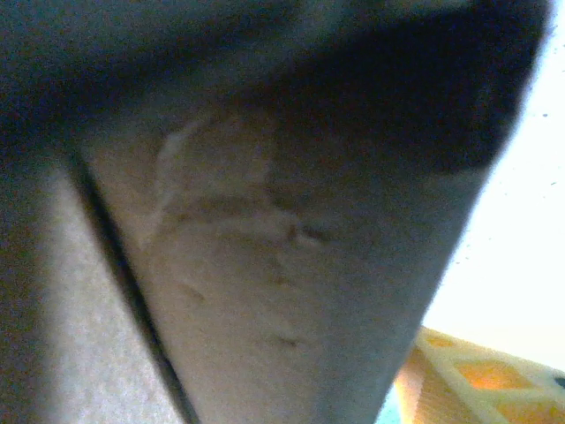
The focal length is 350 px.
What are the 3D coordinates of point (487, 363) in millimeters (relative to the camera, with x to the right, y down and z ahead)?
(42, 30, 70)

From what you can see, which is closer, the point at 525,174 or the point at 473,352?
the point at 473,352

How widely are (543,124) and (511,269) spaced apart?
10.2cm

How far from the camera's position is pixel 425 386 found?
6.9 centimetres

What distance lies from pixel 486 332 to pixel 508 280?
0.06 metres

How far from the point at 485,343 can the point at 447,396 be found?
263 millimetres

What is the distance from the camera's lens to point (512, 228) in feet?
0.68

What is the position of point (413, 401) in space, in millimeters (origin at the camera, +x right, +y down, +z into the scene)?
(28, 41, 75)

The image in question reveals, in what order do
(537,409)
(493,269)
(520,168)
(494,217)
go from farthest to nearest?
(493,269), (494,217), (520,168), (537,409)

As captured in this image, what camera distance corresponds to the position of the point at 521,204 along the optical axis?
0.641 ft

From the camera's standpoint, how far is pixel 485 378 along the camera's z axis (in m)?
0.07

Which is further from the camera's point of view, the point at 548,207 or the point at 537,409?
the point at 548,207

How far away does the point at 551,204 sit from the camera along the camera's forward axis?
191 millimetres

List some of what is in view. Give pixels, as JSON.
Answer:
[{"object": "blurred paper box", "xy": [265, 265]}]

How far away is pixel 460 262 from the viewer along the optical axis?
0.23 m

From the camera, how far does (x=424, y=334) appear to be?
0.08 metres

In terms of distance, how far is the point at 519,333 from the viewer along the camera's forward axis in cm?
25.9
